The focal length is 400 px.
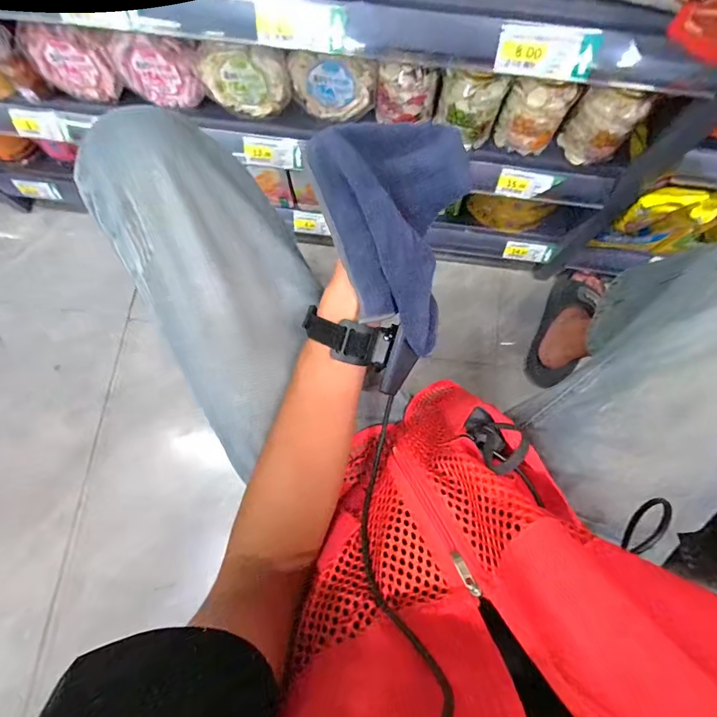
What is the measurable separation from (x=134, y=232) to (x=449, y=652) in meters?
0.375

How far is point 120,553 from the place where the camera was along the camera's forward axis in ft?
2.577

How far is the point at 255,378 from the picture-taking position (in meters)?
0.364

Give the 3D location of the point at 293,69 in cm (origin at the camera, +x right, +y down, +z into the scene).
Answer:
(-8.6, -37.9, 52.2)

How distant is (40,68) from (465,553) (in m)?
0.787

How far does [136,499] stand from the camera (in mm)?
812

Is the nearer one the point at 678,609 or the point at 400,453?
the point at 678,609

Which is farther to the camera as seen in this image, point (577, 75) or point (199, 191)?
point (577, 75)

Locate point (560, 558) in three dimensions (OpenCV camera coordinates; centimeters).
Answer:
(12.4, 12.2, 24.3)

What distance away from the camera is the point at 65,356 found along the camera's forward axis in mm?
781

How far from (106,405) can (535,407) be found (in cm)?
78.6

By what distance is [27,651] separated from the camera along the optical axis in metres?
0.691

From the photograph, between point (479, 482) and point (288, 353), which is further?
point (288, 353)

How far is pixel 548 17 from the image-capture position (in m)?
0.413

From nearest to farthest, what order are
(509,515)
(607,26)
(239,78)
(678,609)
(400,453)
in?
(678,609) → (509,515) → (400,453) → (607,26) → (239,78)

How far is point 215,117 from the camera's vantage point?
58.8 centimetres

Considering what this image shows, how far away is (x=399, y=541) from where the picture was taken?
31.6cm

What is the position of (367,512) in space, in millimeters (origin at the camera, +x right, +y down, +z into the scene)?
(8, 140, 359)

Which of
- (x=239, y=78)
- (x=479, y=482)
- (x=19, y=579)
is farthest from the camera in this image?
(x=19, y=579)

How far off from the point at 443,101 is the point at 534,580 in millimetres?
554

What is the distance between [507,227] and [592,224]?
13.8 cm

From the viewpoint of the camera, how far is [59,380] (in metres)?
0.769

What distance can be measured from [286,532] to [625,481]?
1.067 ft
